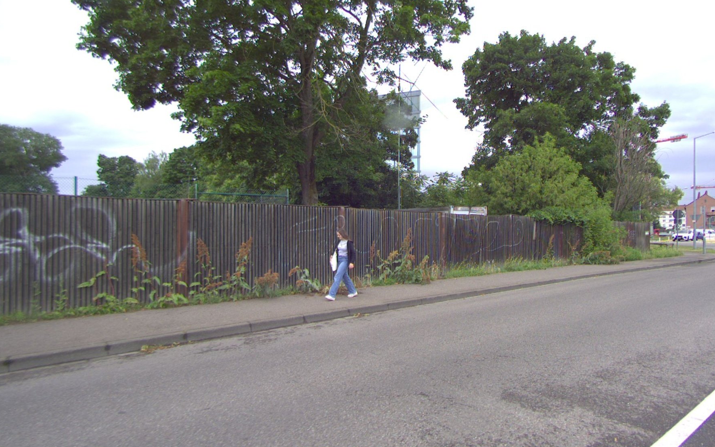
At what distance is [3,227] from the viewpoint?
664cm

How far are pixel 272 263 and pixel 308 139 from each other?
37.8 ft

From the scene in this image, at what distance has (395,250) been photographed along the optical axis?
1180 cm

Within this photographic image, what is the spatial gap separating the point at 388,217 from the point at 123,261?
680 centimetres

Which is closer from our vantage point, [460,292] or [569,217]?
[460,292]

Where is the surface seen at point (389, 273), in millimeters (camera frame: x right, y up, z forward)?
(925, -1409, 11497)

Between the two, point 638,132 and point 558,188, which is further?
point 638,132

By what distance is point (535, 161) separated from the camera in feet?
68.2

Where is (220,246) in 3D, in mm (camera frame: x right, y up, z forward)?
(-3006, -475, 8754)

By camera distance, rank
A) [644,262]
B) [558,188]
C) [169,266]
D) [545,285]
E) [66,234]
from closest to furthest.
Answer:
[66,234], [169,266], [545,285], [644,262], [558,188]

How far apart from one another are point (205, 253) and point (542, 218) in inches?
546

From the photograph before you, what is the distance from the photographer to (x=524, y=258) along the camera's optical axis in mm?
16023

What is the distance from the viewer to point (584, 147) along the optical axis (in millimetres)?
24729

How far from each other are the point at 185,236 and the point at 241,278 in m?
1.49

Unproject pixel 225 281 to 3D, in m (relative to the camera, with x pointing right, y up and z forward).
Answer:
(-2.83, -1.19, 8.56)

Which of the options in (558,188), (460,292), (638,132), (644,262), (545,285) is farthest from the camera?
(638,132)

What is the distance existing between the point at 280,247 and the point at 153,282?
282cm

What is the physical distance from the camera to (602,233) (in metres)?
18.9

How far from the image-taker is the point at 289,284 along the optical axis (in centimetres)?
963

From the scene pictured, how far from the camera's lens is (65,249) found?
716cm

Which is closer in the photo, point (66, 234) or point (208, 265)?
point (66, 234)

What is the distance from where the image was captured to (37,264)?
6.94 meters

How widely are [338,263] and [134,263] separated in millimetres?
4085
